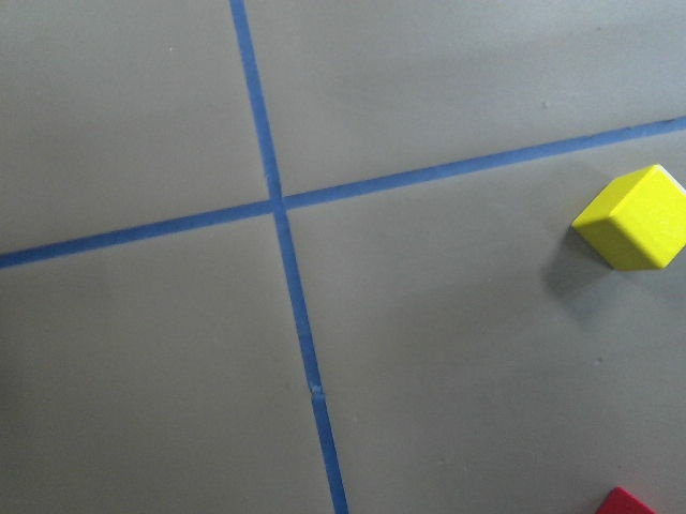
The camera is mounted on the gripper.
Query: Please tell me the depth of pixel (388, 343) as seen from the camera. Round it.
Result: Pixel (388, 343) lies at roughly 0.36 m from the camera.
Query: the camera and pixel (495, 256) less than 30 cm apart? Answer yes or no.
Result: no
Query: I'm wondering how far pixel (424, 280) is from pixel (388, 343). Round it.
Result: Pixel (388, 343) and pixel (424, 280) sit about 0.05 m from each other.
